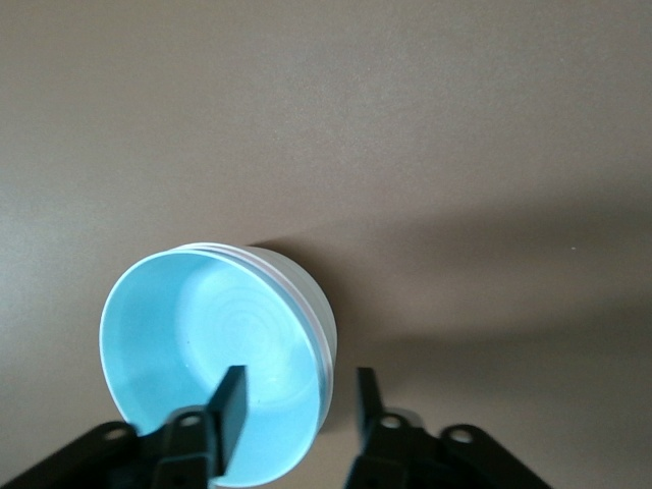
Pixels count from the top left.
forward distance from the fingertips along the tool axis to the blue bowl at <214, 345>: 2.7in
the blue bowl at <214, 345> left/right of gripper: Left
